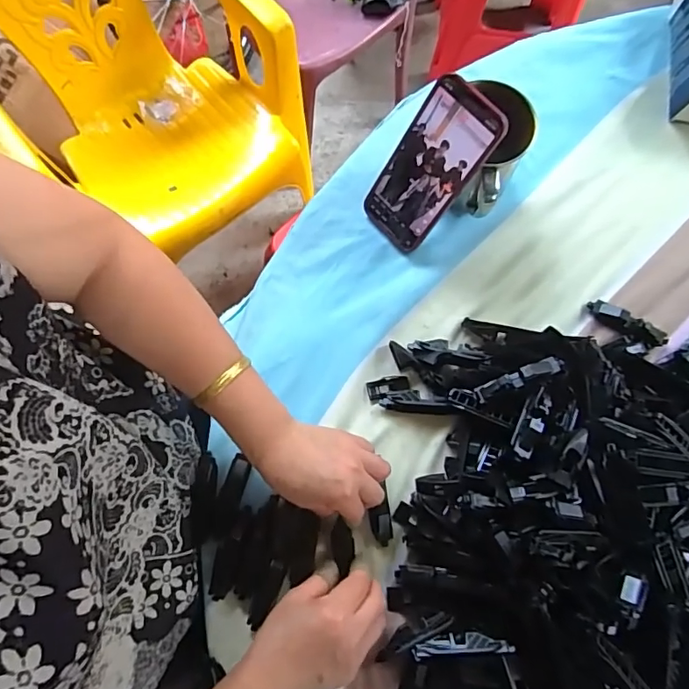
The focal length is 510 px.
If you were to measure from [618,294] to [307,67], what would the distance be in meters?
0.886

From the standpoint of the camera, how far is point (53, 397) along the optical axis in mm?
237

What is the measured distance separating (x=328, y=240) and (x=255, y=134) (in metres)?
0.672

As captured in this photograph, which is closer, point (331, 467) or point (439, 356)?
point (331, 467)

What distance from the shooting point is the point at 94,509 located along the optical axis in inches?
10.79

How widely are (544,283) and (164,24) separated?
5.039 ft

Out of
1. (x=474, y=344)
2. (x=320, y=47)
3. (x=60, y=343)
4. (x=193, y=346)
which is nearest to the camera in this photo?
(x=60, y=343)

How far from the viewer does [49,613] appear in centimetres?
22.8

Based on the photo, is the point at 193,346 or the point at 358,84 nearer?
the point at 193,346

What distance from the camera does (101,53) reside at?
109.7 cm

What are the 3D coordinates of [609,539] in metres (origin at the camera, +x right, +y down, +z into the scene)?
(0.218, 0.161, 0.418)

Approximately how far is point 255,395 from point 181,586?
14.8 cm

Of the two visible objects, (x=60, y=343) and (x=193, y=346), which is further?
(x=193, y=346)

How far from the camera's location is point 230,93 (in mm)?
1131

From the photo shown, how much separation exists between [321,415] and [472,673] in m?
0.245

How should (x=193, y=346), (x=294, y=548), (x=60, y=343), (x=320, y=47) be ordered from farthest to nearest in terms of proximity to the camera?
(x=320, y=47) > (x=294, y=548) > (x=193, y=346) > (x=60, y=343)

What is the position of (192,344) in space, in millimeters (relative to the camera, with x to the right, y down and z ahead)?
(-114, 0, 382)

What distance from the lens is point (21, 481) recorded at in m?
0.206

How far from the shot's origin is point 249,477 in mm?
479

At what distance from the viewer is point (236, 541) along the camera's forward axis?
17.95 inches

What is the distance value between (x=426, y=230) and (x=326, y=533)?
315 mm

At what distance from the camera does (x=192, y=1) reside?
1.507 metres

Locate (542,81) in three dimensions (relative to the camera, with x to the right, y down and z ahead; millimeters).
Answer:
(239, -319, 614)
